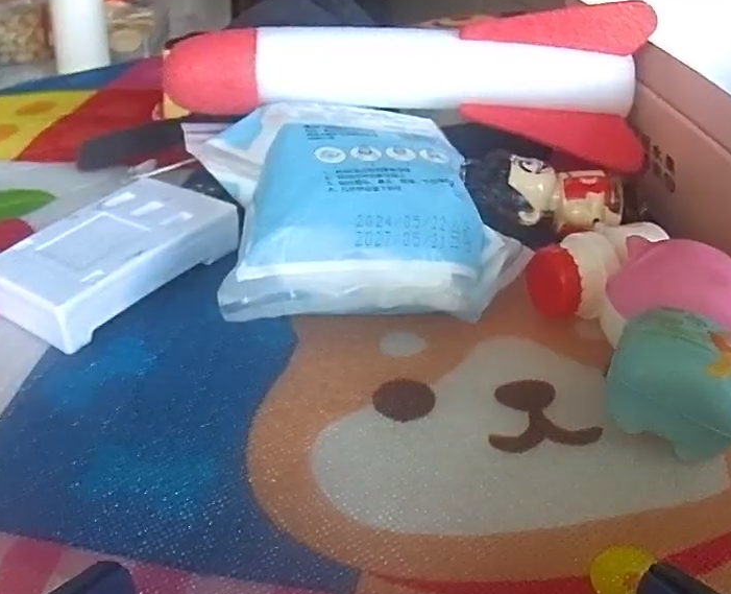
The point @ (112,266) is how far from the camera? No need to be exact. Answer in a sentence.

The point @ (112,266) lies at roughly 229 millimeters from the camera.

What's the length of the vector from pixel (478,133) to the red-capped bottle @ (576,277)? No need to be exact. Answer in a sentence.

Taking depth into account, pixel (478,133) and the red-capped bottle @ (576,277) are 82 millimeters apart.

Does the blue tissue pack @ (372,214) or the red-and-white foam rocket @ (414,78) sit farther from the camera? Answer in a sentence.

In this photo, of the blue tissue pack @ (372,214) and the red-and-white foam rocket @ (414,78), the more distant one is the red-and-white foam rocket.

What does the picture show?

A toy rocket, a blue packet, a white plastic object and some small colorful toys lie on a surface printed with a cartoon dog's face.

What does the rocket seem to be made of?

It seems to be made of foam.

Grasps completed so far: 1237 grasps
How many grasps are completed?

1237 grasps

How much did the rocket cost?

Can't tell from the photo.

